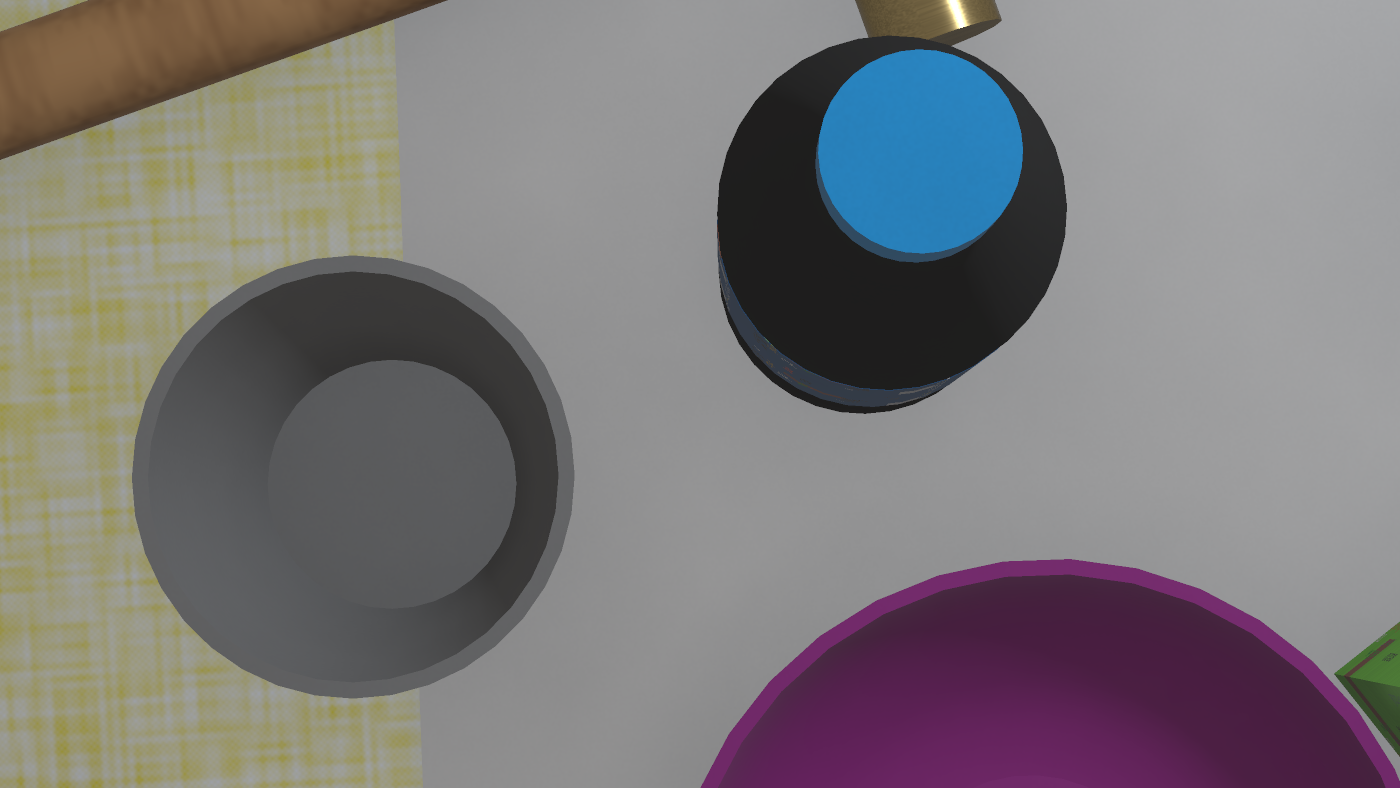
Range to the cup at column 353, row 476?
Maybe 76.9 cm.
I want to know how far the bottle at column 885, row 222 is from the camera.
About 54.3 cm.
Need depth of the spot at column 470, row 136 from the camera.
Approximately 77.6 cm.
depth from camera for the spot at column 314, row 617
The depth is 74.0 cm.
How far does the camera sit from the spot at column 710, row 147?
77.5 cm or so.
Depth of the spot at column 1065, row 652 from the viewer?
I'd estimate 75.1 cm.
